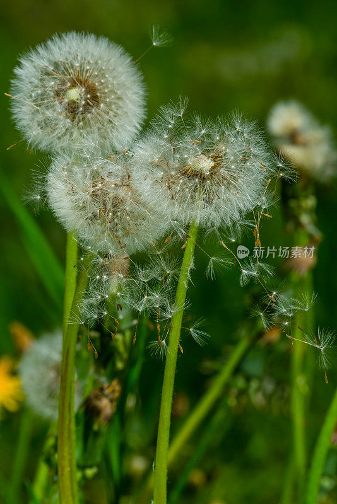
I'd like to know the distance between the point at (126, 220) and the white dandelion puffball at (201, 168). Answer: That's roughly 3.2 cm.
Quick one: the point at (96, 397) nearer the lens than the white dandelion puffball at (201, 168)? Answer: No.
what depth is the point at (126, 220) at Answer: I'd estimate 23.5 cm.
how far apart the point at (77, 197) and the point at (110, 270) Answer: I'd say 2.7 cm.
Estimate the distance from the camera to the point at (110, 270). Answer: Roughly 23.5 cm from the viewpoint.
